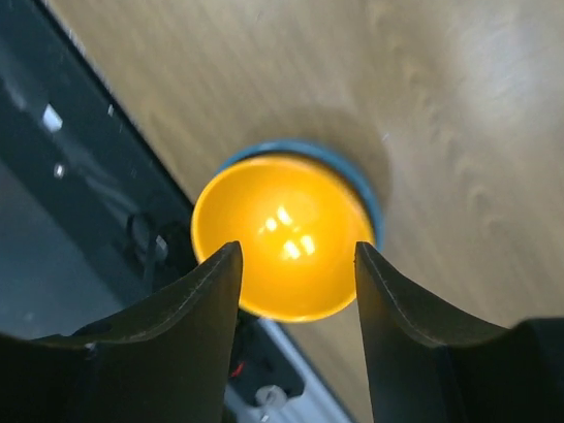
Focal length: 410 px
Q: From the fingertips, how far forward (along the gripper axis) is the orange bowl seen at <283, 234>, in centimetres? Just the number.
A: 8.5
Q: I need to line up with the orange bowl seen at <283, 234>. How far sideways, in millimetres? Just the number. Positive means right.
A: -15
